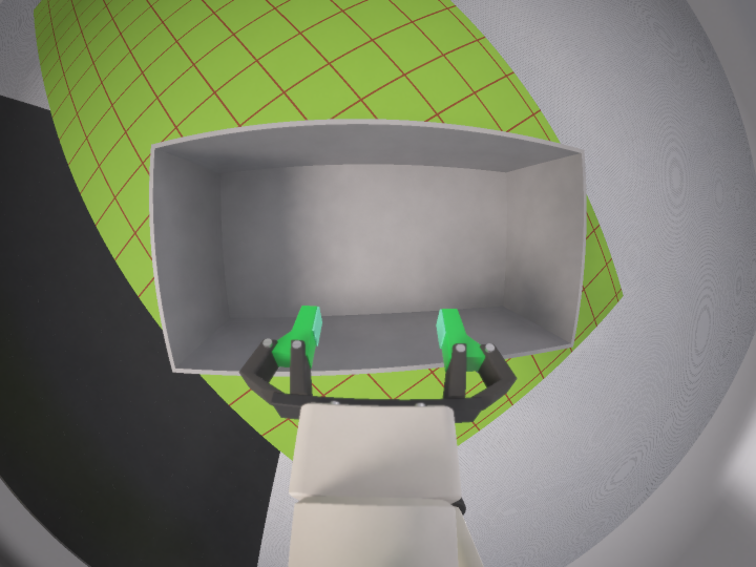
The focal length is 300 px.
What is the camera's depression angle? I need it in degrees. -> 77 deg.
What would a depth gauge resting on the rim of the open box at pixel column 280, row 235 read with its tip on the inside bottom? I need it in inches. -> 4.9 inches.
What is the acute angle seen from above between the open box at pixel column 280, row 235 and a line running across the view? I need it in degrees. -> 1 deg.
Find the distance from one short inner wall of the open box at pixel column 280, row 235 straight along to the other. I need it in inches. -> 12.3 inches.
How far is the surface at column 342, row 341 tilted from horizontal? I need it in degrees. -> 90 deg.
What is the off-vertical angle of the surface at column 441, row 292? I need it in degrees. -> 90 deg.
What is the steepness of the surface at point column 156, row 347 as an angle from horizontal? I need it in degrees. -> 90 deg.
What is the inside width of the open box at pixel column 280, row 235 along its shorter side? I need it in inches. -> 6.1 inches.
